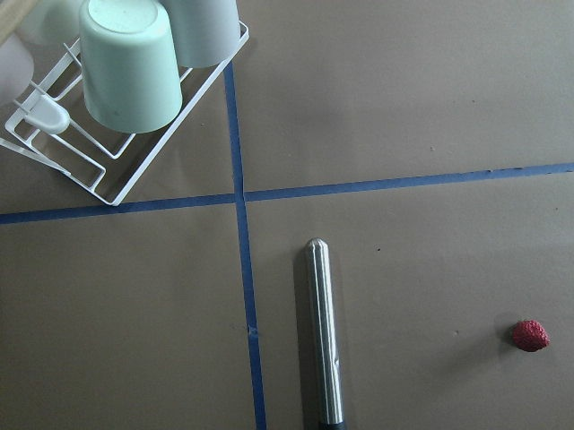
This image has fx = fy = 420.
- Is the surface at (51, 14) further away from the camera than the surface at (555, 141)?
Options: No | Yes
- No
- i need the depth for the surface at (197, 273)
Options: 411 millimetres | 193 millimetres
- 411 millimetres
- Can you tell if the surface at (169, 373) is more than 310 millimetres away from the camera?
Options: No | Yes
- Yes
- The surface at (535, 374) — depth?
Options: 892 millimetres | 423 millimetres | 1880 millimetres | 3961 millimetres
- 423 millimetres
- Does the surface at (326, 35) lie beyond 1000 millimetres of the camera?
Options: No | Yes
- No
- i need the depth for the surface at (569, 411)
Options: 122 millimetres | 227 millimetres | 422 millimetres
- 422 millimetres
- distance the surface at (555, 141) and the surface at (169, 373)
Options: 319 millimetres | 467 millimetres | 218 millimetres
- 467 millimetres
- Not the pixel distance, the real one: how far is the surface at (535, 374) from the surface at (569, 411)?
Options: 51 millimetres | 111 millimetres
- 51 millimetres
